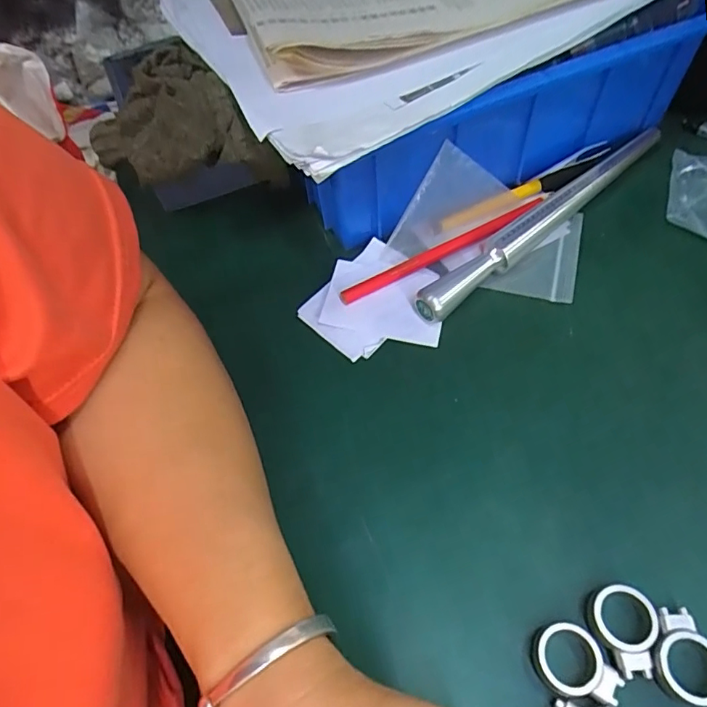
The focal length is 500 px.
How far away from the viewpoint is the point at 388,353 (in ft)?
0.995

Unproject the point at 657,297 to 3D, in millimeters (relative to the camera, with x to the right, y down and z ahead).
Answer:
(185, -34, 308)

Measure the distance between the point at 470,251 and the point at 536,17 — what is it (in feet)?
0.444

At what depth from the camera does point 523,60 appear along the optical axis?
0.927 feet

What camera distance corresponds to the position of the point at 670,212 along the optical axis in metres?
0.328

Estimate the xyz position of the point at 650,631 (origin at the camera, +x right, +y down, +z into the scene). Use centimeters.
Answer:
(12.2, 11.4, 20.7)

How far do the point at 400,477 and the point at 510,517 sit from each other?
5.7 cm

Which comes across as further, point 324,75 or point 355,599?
point 324,75

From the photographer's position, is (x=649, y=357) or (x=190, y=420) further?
(x=649, y=357)

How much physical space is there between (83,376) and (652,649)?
0.824 feet

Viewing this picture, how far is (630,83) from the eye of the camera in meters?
0.329

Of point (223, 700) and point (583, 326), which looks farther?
point (583, 326)

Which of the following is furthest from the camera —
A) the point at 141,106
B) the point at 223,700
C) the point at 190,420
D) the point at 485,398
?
the point at 141,106

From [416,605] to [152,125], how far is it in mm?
298

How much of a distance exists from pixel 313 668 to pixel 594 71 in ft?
1.151

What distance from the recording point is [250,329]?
0.345m

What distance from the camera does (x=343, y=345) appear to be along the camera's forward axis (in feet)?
0.996

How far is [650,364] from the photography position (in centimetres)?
28.1

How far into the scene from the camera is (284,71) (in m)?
0.289

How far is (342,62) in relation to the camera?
28.4 centimetres

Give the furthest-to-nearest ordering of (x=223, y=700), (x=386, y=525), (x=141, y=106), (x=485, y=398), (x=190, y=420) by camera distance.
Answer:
(x=141, y=106) > (x=485, y=398) > (x=386, y=525) > (x=190, y=420) > (x=223, y=700)

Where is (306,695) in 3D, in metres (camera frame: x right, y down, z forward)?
(-0.014, 0.103, 0.151)

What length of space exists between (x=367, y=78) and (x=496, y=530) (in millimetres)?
258
